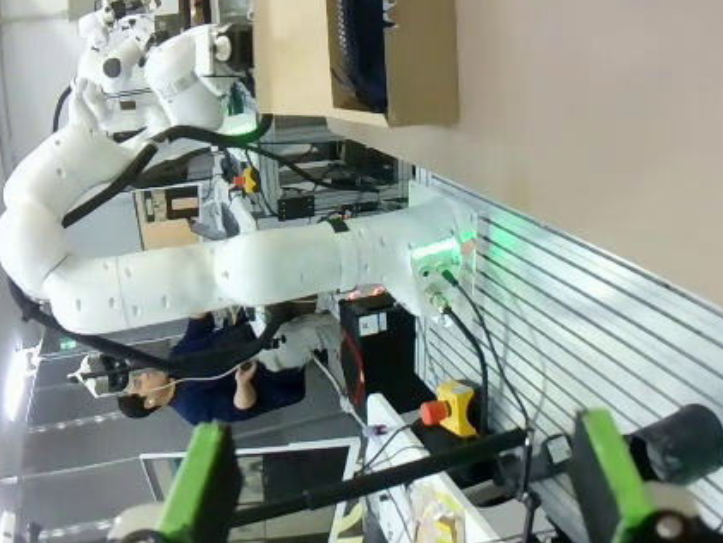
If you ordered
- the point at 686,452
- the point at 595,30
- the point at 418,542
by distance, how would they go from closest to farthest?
the point at 595,30 < the point at 686,452 < the point at 418,542

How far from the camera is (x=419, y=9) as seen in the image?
60.6cm

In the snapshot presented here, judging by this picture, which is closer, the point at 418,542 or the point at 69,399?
the point at 418,542

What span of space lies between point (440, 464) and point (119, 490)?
125.20 inches

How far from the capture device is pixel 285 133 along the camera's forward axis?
2451mm

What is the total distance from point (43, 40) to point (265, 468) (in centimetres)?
484.0

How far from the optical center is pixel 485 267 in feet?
3.07

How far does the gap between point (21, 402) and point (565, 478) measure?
13.053 feet

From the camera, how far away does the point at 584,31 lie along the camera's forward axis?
0.45 meters

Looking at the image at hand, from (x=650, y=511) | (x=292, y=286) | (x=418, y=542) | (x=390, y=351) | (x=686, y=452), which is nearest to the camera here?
(x=650, y=511)

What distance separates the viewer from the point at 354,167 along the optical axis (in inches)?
106.58

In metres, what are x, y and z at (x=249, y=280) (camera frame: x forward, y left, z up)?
(0.873, 0.159, -0.014)

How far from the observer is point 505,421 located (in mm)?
940

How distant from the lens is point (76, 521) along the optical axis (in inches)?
119.61

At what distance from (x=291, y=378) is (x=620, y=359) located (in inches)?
94.18

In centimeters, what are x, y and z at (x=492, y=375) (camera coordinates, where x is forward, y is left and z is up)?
(96.0, -20.7, -16.5)

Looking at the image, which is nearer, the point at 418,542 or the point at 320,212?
the point at 418,542

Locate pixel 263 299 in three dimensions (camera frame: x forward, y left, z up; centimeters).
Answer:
(89.0, 14.2, -4.1)

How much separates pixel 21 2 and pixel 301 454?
4.98m

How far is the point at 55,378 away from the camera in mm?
4054

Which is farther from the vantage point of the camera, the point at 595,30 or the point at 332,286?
the point at 332,286

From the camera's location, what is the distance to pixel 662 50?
1.235ft

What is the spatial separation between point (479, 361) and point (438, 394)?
0.10m
